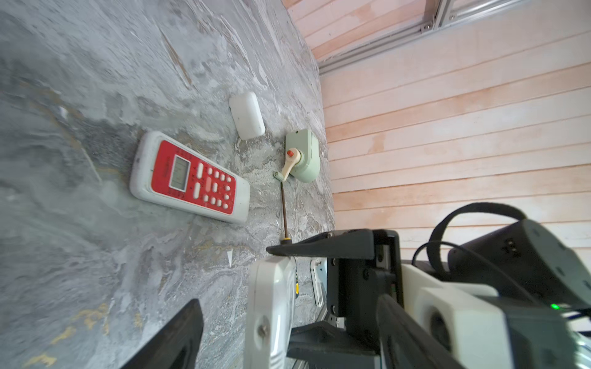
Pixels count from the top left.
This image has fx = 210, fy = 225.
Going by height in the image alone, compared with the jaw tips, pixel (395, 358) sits lower.
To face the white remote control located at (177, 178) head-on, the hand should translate 4 inches left and 1 inch up.
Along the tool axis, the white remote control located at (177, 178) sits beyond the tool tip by 4 inches.
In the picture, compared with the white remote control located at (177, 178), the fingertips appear lower.
